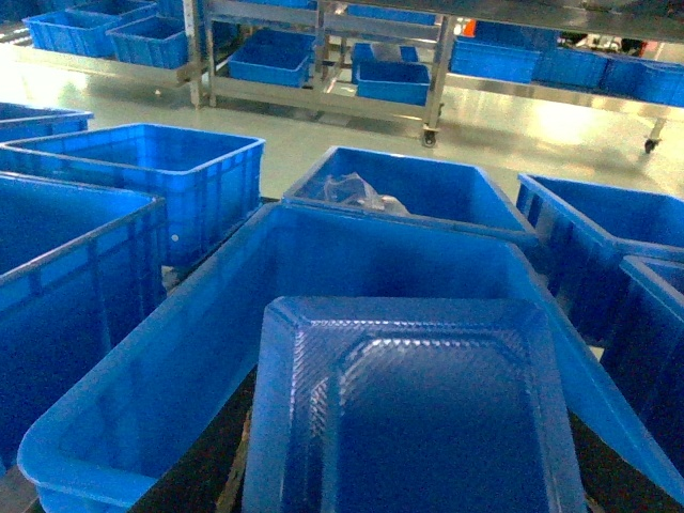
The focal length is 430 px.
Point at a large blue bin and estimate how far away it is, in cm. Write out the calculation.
Position in the image: (495, 369)
Endpoints: (253, 405), (564, 405)
Apparent span = 564 - 253 = 311 px
Real span ≈ 4.7 cm
Distance = focal length × real span / apparent span = 430 × 4.7 / 311 = 6.5 cm
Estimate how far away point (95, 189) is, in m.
0.539
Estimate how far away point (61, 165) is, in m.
0.650
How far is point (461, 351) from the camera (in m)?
0.067
